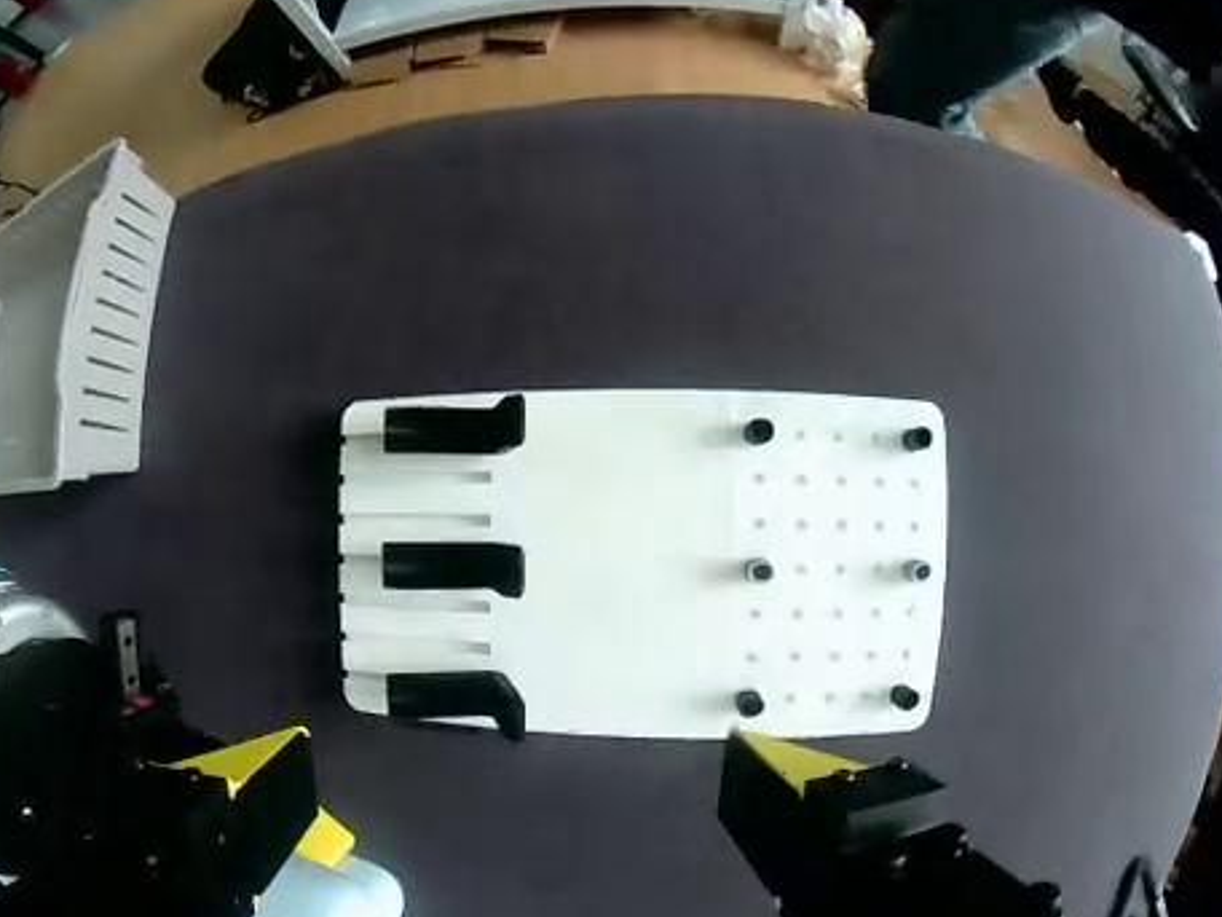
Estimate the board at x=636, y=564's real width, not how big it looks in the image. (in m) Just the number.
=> 0.159
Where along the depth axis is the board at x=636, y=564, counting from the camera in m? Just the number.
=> 0.247
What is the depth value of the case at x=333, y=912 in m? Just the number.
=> 0.110
